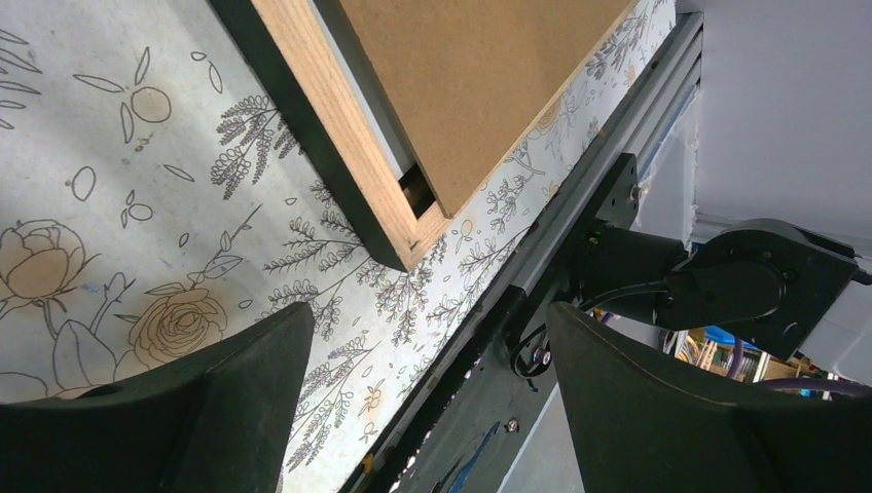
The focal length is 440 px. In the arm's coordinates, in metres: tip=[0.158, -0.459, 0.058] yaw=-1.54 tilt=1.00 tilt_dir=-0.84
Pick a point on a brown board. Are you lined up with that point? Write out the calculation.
Brown board: at (476, 61)
Spot straight below the gripper: (347, 276)
Gap right in the picture: about 0.049 m
Gap up in the picture: about 0.083 m
Picture right, in the arm's axes = (cos(yaw), sin(yaw)) = (cos(-1.54), sin(-1.54)) = (0.031, -1.000)
Picture up, in the arm's axes = (-sin(yaw), cos(yaw)) = (1.000, 0.031)
Move = gap right * picture right + gap up * picture up = 0.049 * (0.031, -1.000) + 0.083 * (1.000, 0.031) = (0.085, -0.046) m
Goal = tip + move = (0.158, -0.459) + (0.085, -0.046) = (0.243, -0.505) m
Distance to move = sqrt(0.085^2 + (-0.046)^2) = 0.097 m
Lined up (within 0.02 m)? 0.097 >= 0.02, so no
